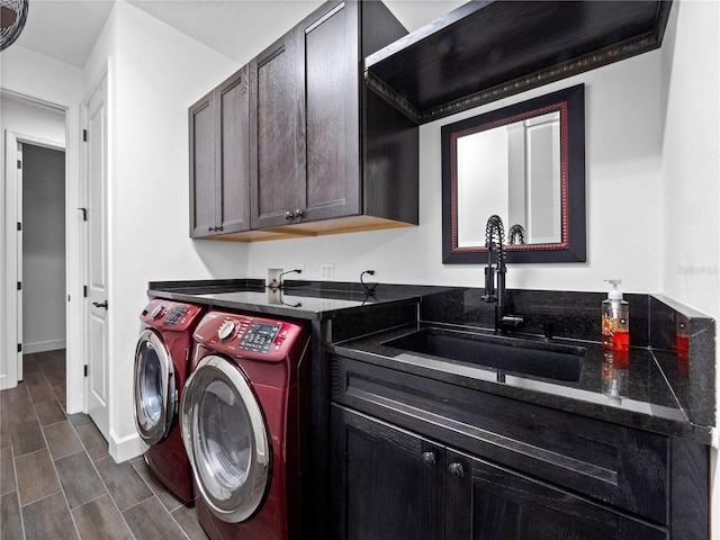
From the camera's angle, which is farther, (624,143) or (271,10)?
(271,10)

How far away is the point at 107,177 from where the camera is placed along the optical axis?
6.91 feet

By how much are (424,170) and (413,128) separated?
205mm

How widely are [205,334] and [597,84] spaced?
1.77 m

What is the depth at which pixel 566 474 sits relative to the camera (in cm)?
71

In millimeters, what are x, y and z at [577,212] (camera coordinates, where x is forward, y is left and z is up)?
(1231, -797, 212)

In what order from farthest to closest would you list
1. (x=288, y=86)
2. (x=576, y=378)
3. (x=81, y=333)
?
1. (x=81, y=333)
2. (x=288, y=86)
3. (x=576, y=378)

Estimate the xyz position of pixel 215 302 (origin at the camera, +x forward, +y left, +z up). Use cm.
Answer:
(157, 68, -15)

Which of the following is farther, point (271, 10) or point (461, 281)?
point (271, 10)

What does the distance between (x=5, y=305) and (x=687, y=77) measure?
181 inches

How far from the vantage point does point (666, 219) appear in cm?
101

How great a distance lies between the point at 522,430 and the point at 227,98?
221 cm

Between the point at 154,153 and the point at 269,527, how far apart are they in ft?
7.07

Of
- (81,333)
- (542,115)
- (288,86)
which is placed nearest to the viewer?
(542,115)

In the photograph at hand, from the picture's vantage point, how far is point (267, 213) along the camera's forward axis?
178 cm

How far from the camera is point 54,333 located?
4.39m

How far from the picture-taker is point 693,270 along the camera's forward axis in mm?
725

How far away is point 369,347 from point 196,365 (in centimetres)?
82

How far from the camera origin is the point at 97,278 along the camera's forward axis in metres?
2.31

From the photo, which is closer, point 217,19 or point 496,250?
point 496,250

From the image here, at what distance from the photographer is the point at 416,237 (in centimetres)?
168

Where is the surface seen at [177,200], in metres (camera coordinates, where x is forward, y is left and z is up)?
(2.27, 1.23, 0.47)

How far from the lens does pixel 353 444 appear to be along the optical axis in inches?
42.9
